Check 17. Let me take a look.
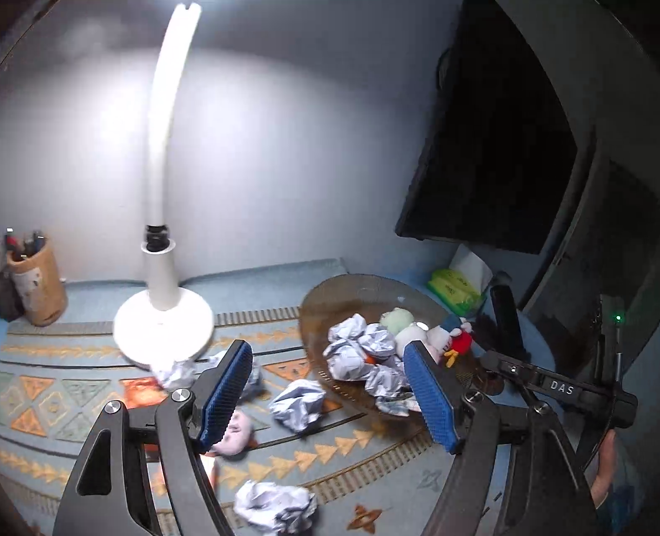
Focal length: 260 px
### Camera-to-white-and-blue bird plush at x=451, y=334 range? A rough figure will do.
I'd estimate 36 cm.

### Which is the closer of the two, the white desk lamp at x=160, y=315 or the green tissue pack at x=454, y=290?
The white desk lamp is nearer the lens.

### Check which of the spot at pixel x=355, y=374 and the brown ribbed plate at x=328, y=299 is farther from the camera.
The brown ribbed plate at x=328, y=299 is deeper.

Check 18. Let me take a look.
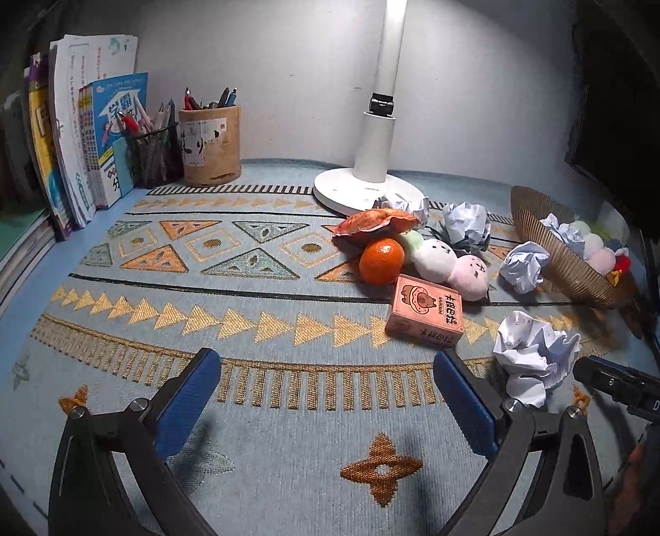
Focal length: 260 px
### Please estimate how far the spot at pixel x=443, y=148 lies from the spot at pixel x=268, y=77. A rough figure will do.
roughly 33 cm

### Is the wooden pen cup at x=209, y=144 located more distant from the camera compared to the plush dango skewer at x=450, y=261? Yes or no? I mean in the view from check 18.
yes

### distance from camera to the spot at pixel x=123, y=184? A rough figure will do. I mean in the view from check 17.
Looks like 27 cm.

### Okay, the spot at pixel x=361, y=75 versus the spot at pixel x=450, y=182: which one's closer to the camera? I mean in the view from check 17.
That would be the spot at pixel x=361, y=75.

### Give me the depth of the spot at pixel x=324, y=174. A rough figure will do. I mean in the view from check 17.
Approximately 42 cm.

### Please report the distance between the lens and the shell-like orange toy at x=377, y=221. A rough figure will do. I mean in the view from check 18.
20 cm.

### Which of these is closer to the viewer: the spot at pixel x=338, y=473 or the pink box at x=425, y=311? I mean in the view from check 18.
It looks like the spot at pixel x=338, y=473 is nearer.

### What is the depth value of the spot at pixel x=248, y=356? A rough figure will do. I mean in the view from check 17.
It's 11 cm away.

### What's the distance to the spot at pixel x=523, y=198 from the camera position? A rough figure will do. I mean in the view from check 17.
53 cm.

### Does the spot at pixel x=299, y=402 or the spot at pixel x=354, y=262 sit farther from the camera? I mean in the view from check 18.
The spot at pixel x=354, y=262, I'd say.

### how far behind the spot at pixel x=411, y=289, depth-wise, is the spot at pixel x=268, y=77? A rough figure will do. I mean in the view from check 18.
14 cm, approximately.

